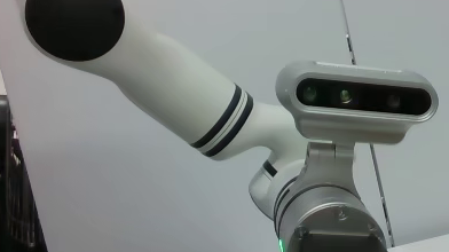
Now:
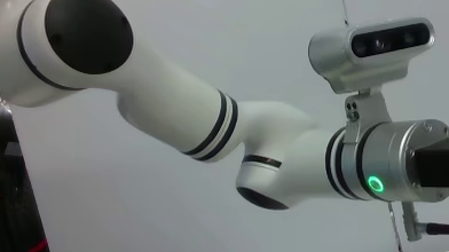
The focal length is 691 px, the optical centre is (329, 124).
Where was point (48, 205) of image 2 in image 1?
[39, 185]
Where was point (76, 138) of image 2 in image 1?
[69, 118]
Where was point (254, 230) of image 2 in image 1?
[245, 215]
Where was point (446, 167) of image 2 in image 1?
moved
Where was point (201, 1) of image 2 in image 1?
out of view
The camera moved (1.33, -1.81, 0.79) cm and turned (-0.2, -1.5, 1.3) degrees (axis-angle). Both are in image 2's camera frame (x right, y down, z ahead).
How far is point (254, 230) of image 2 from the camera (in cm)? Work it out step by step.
Same point in image 1: (245, 215)
Lens distortion: small
Without the rotation = (245, 215) rotated by (0.2, 1.5, -1.3) degrees = (265, 214)
Parallax in y = 214 - 230 = -16 px
Pixels from centre = 214 - 124 = 90 px
Depth = (focal length * move down - pixels from centre * move ahead) / parallax = (691 * (-1.81) - 90 * 0.79) / (-16) = (-1250.71 - 71.1) / (-16) = -1321.81 / (-16) = 82.6 cm
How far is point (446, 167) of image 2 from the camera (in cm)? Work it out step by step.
Same point in image 1: it moved, so can't triangulate
Depth: about 48.6 cm
